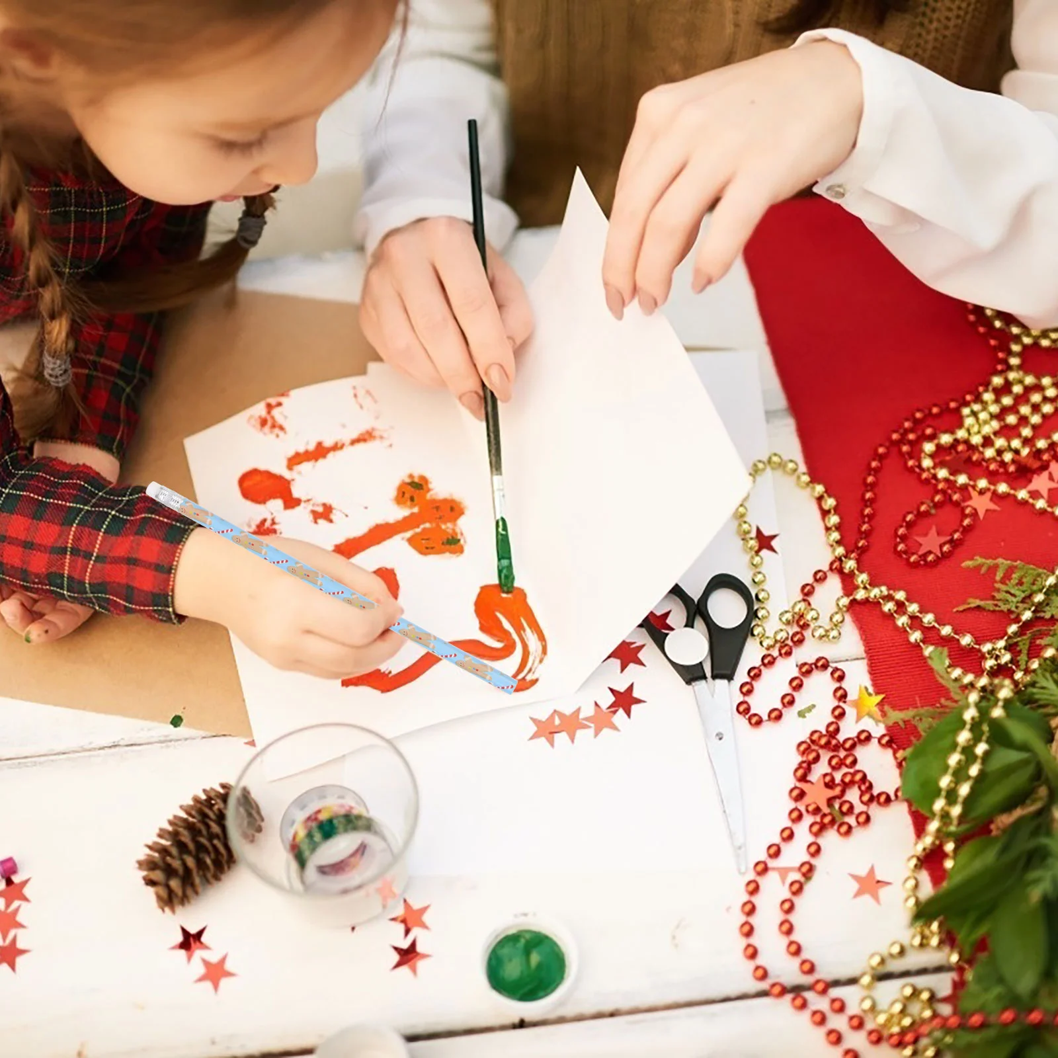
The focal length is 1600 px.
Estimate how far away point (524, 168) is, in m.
0.883
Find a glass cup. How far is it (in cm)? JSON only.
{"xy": [327, 821], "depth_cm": 61.0}
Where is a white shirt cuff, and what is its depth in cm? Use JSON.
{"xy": [867, 131], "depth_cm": 64.4}
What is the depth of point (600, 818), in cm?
61.8
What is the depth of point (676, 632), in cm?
65.1
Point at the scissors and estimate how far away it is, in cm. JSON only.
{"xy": [713, 698], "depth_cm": 64.1}
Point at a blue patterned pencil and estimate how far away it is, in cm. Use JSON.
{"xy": [328, 586], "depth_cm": 63.5}
